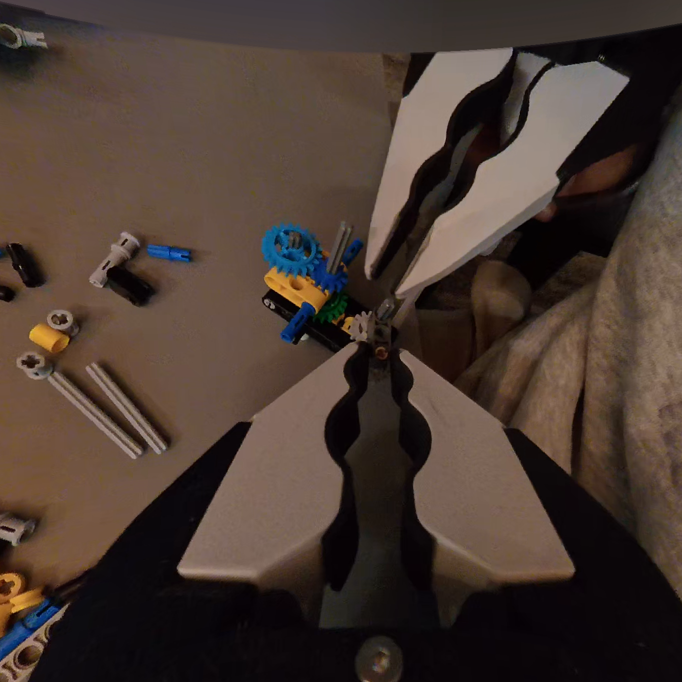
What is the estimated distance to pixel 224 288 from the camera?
0.18 m

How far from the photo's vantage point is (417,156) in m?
0.15

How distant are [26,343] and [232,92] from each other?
164 mm

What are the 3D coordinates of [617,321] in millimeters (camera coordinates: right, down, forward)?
(114, -7, 153)

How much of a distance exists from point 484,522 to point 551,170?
0.12 meters

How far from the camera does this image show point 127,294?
165 millimetres

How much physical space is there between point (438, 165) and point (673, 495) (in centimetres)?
13.2

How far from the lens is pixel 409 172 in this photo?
146 mm

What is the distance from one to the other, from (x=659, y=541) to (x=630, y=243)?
121mm

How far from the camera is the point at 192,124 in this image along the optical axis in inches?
8.65

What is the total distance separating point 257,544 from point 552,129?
0.494ft

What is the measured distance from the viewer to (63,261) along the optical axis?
171mm

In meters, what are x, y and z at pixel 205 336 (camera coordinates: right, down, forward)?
(-0.052, 0.000, 0.172)

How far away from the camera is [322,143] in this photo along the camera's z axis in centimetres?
24.1

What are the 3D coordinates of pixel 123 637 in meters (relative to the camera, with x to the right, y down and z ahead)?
(-0.030, 0.042, 0.056)

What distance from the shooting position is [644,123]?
0.421 feet

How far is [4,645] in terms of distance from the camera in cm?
11.1
